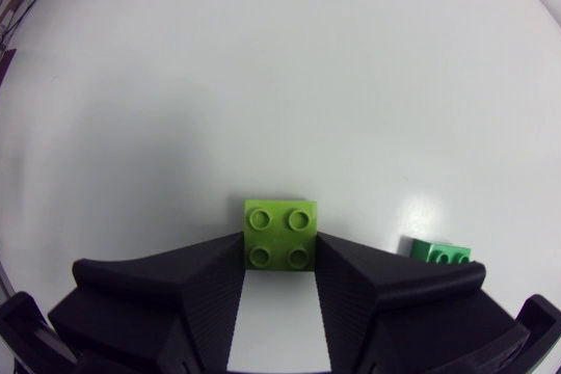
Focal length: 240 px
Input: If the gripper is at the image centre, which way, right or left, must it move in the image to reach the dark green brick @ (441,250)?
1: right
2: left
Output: 1
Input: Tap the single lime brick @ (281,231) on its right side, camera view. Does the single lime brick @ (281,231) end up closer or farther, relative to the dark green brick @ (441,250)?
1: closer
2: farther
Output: 2
